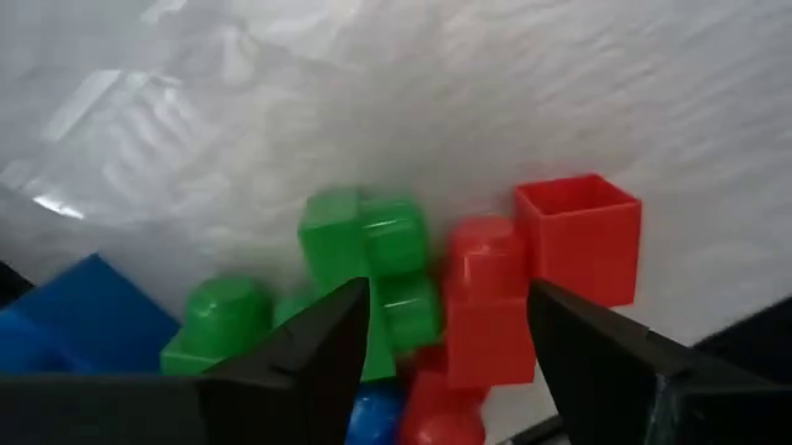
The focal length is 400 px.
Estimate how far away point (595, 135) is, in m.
0.14
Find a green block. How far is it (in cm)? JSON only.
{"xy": [229, 307], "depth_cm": 14.9}
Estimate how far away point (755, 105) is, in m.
0.14
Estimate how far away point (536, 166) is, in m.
0.15
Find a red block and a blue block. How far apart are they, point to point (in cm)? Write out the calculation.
Red block: pixel (485, 279), depth ≈ 13.8 cm
Blue block: pixel (83, 326), depth ≈ 14.5 cm
Offset across the image ≈ 14.7 cm
Depth offset = 14.5 - 13.8 = 0.7 cm
Straight-line distance = sqrt(offset across the image^2 + depth offset^2) = sqrt(14.7^2 + 0.7^2) = 14.7 cm
